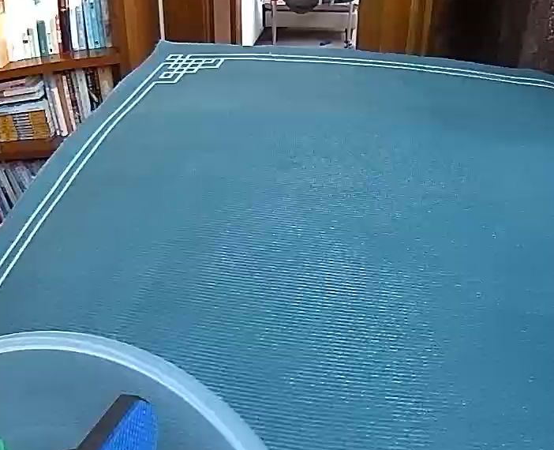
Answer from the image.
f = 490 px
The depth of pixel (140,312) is 0.250 m.
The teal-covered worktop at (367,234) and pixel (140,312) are 0.140 m apart.
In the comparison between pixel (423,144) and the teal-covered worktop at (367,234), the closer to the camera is the teal-covered worktop at (367,234).
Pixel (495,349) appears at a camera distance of 0.217 m.
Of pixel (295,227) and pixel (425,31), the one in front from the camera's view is pixel (295,227).
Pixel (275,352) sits 0.225 m from the camera.
